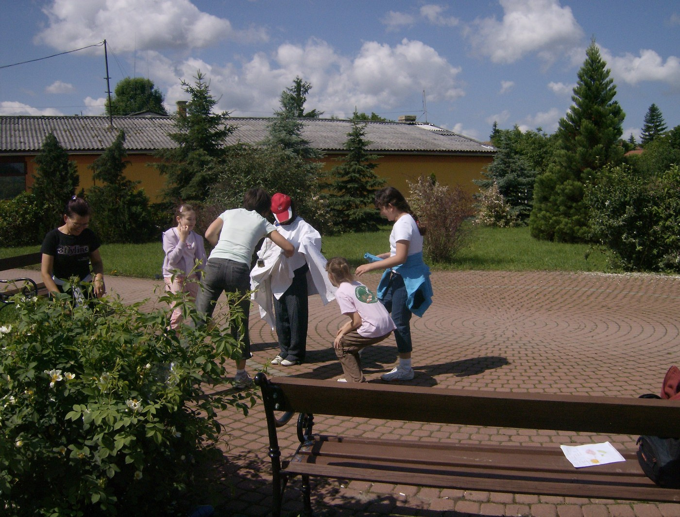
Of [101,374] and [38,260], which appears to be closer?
[101,374]

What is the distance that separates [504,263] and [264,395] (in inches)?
483

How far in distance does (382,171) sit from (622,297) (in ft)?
84.4

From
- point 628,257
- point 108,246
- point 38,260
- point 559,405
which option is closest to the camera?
point 559,405

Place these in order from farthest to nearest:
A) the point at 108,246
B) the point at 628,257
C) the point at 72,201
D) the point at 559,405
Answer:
the point at 108,246 → the point at 628,257 → the point at 72,201 → the point at 559,405

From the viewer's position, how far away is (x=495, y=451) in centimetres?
318

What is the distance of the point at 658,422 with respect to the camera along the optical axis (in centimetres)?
257

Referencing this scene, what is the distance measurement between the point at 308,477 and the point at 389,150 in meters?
32.1

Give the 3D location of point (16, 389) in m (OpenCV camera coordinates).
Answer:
(-1.35, 0.55, 2.51)

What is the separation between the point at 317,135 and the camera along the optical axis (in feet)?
120

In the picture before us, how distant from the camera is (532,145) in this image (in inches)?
2042

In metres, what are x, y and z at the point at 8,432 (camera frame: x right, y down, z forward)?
(-1.30, 0.69, 2.36)

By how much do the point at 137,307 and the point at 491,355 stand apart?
469 centimetres

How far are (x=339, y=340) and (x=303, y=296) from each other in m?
1.30

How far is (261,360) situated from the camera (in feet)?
21.4

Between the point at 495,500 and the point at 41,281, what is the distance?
37.4 feet

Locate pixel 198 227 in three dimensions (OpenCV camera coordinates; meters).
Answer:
(-3.24, -0.72, 13.71)

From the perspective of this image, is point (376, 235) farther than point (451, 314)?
Yes

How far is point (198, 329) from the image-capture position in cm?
293

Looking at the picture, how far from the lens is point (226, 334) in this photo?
2.98 meters

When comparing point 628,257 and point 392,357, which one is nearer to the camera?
point 392,357

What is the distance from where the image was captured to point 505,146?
30.0 meters

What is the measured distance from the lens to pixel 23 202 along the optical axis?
21.5 meters
